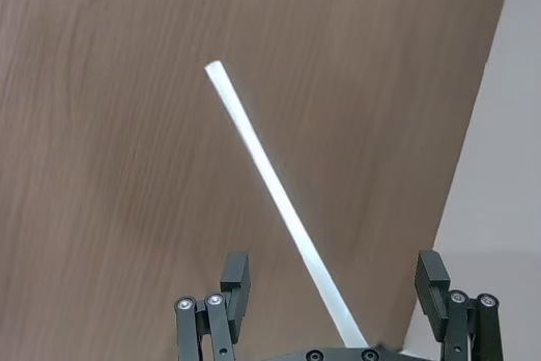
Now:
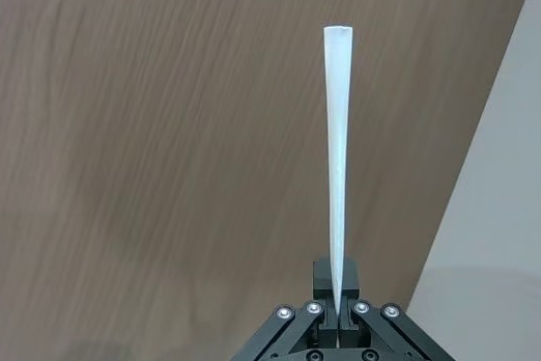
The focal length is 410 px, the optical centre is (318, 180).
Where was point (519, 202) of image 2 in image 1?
[533, 140]
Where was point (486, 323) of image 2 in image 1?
[521, 261]
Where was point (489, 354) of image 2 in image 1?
[529, 290]
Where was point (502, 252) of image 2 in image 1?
[524, 191]
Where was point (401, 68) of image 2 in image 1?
[382, 37]
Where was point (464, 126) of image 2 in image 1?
[467, 78]
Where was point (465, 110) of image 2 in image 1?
[464, 63]
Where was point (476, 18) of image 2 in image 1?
out of view
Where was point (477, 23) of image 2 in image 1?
out of view
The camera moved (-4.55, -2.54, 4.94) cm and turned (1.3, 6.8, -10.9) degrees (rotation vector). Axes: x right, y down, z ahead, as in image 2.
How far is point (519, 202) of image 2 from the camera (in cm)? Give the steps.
Same point in image 1: (533, 140)
Lens distortion: small
Without the rotation = (533, 140) rotated by (-1.3, -6.8, 10.9) degrees = (477, 186)
Parallax in x = 477 - 519 = -42 px
Pixels from centre = 477 - 318 = 159 px
Depth = (focal length * move right - pixels from centre * move ahead) / parallax = (410 * (-4.55) - 159 * 4.94) / (-42) = (-1865.5 - 785.46) / (-42) = -2650.96 / (-42) = 63.1 cm
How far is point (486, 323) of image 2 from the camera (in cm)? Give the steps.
Same point in image 1: (521, 261)
Lens distortion: small
Without the rotation = (521, 261) rotated by (-1.3, -6.8, 10.9) degrees = (446, 298)
Parallax in x = 446 - 486 = -40 px
Pixels from centre = 446 - 318 = 128 px
Depth = (focal length * move right - pixels from centre * move ahead) / parallax = (410 * (-4.55) - 128 * 4.94) / (-40) = (-1865.5 - 632.32) / (-40) = -2497.82 / (-40) = 62.4 cm
